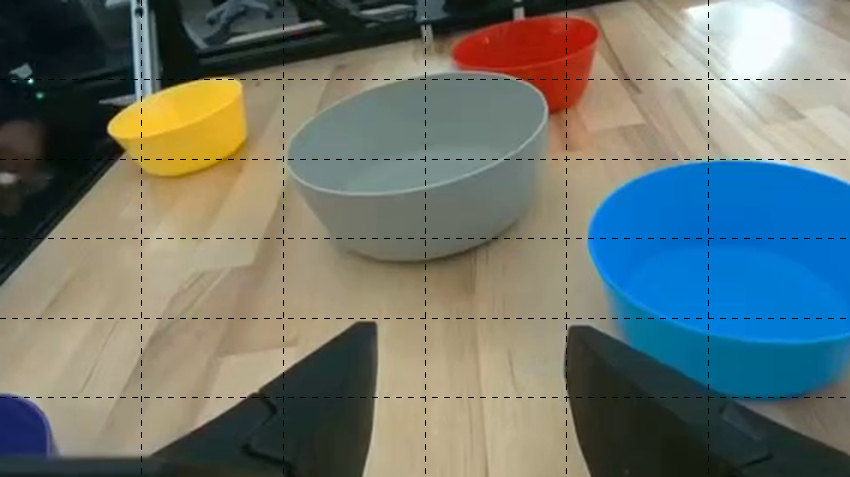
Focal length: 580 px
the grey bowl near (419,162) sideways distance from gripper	1.7 centimetres to the left
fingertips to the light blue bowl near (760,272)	21.7 centimetres
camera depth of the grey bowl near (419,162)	41.7 centimetres
